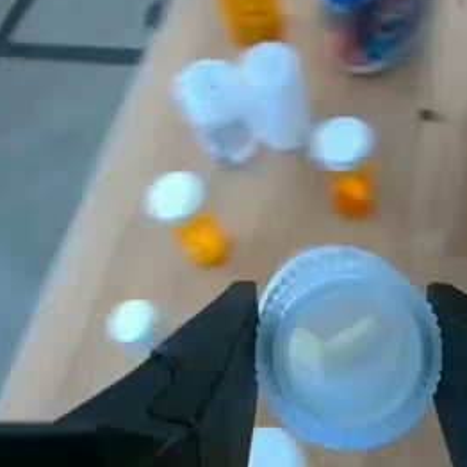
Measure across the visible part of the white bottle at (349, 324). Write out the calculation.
Actual size ~ 3.2 cm
Opposite edges: (349, 246), (349, 448)
Size in pixels = 448 - 246 = 202 px
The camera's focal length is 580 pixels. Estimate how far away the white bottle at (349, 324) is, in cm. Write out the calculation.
Distance from the camera = focal length * actual size / size in pixels = 580 * 3.2 / 202 = 9.2 cm
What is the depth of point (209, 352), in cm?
7.5
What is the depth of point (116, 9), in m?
2.021
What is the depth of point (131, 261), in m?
0.331
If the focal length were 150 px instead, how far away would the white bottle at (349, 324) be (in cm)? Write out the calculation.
Distance from the camera = focal length * actual size / size in pixels = 150 * 3.2 / 202 = 2.4 cm
